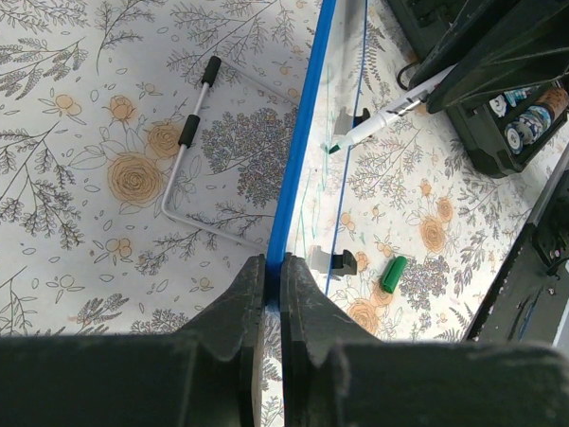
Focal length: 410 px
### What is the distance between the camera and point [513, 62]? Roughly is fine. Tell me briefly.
Its depth is about 22 cm.

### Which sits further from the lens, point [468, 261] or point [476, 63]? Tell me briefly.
Looks like point [468, 261].

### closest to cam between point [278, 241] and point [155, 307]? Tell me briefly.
Point [278, 241], it seems.

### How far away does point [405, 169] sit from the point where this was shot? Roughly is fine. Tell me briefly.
Somewhere near 46 cm.

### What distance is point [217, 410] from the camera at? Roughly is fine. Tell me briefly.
The camera is 5 cm from point [217, 410].

